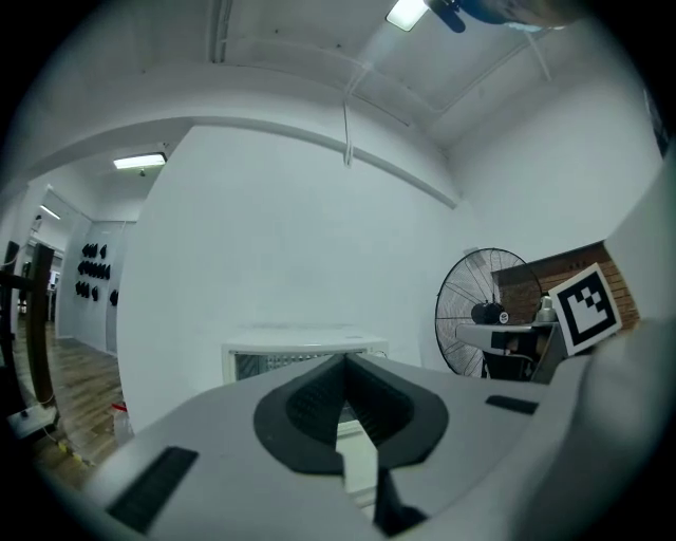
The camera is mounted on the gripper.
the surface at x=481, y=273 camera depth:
0.739 m
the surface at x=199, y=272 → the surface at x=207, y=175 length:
0.474 m
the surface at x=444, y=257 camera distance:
1.114 m
